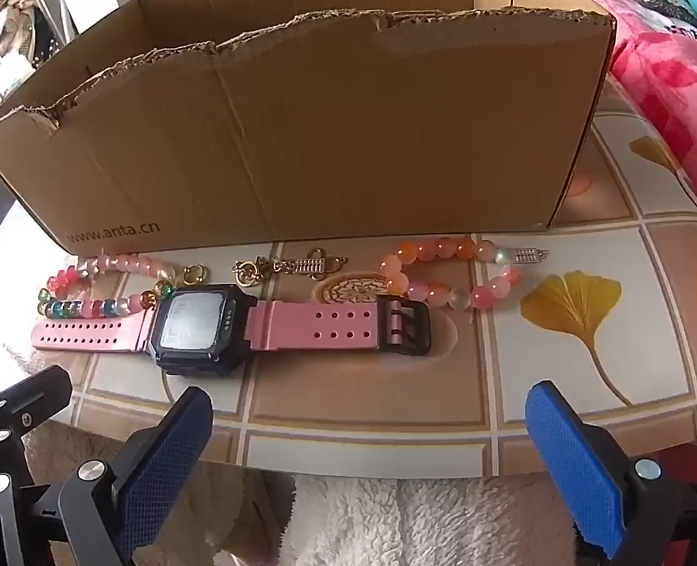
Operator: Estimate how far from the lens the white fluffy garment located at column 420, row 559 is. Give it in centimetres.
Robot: 12.5 centimetres from the camera.
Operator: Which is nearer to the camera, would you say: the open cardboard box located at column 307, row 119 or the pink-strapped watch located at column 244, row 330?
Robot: The open cardboard box is nearer the lens.
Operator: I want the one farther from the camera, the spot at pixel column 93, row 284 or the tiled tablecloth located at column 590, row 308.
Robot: The more distant is the spot at pixel column 93, row 284.
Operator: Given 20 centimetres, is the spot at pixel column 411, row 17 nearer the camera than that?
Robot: Yes
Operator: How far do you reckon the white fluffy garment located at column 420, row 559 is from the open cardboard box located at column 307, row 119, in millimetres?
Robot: Straight line: 177 millimetres.
